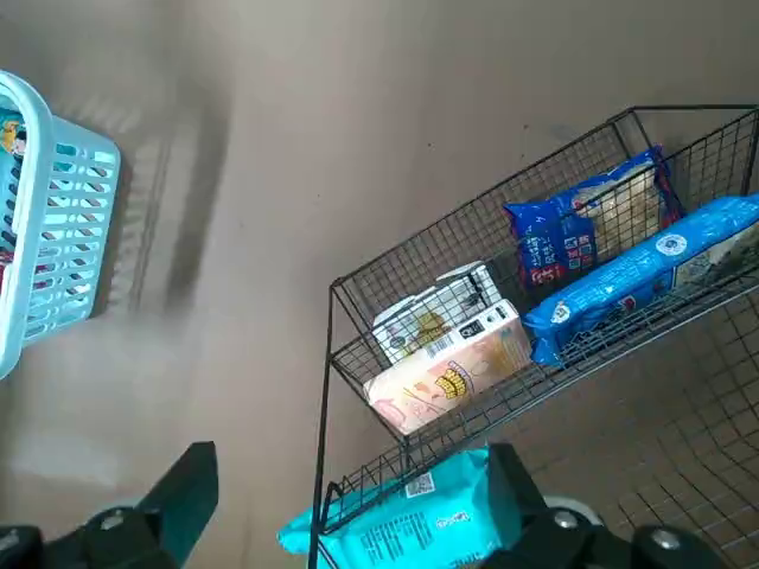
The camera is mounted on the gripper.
> Q: in the gripper frame, how should the end effector translate to align with the teal snack bag near (x=435, y=522)?
Shift it 3.6 centimetres to the right and 7.2 centimetres down.
> How far must I push the gripper forward so the fingertips line up with the teal snack bag near (x=435, y=522)?
6.7 centimetres forward.
